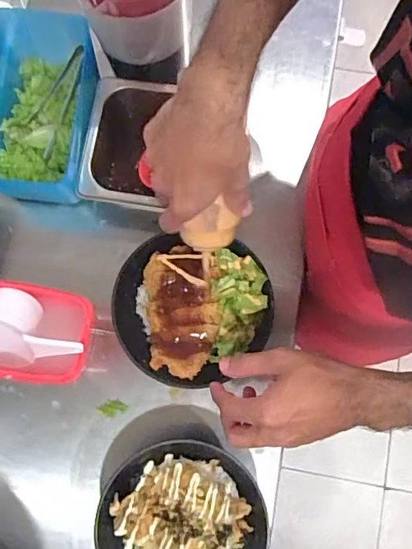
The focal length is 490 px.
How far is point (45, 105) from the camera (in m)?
0.628
